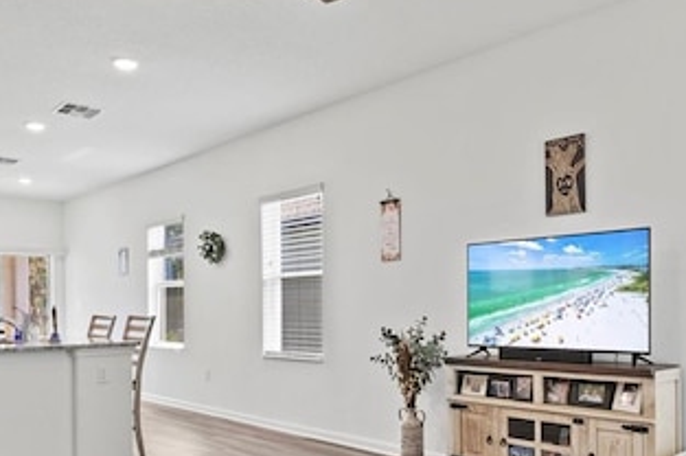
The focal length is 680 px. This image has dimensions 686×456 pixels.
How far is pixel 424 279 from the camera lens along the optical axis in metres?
4.97

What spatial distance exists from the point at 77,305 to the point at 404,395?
6.80m

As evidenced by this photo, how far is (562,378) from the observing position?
370 centimetres

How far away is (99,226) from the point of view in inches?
374

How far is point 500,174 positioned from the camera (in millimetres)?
4595

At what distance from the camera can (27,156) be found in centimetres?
763

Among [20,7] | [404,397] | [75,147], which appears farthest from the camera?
[75,147]

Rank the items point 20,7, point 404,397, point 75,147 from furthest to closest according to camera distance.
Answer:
1. point 75,147
2. point 404,397
3. point 20,7

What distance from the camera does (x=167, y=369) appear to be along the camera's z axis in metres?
7.88

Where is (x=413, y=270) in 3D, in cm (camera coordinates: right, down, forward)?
(52, 33, 506)

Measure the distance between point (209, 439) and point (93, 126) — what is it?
3.09m

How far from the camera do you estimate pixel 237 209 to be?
22.7 ft

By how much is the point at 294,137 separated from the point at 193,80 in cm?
127

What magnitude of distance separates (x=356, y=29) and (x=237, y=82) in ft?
4.18

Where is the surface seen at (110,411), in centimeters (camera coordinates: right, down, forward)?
(-158, 125, 450)

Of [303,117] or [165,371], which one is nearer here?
[303,117]

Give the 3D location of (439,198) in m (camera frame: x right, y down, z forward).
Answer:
(0.69, -0.19, 4.96)

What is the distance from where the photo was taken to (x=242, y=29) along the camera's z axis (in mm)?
4384

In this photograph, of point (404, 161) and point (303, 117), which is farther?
point (303, 117)

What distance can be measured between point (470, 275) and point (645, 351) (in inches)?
47.6

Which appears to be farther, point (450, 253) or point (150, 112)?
point (150, 112)

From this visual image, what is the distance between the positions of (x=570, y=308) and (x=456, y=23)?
185cm

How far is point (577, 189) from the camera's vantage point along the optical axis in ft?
13.7
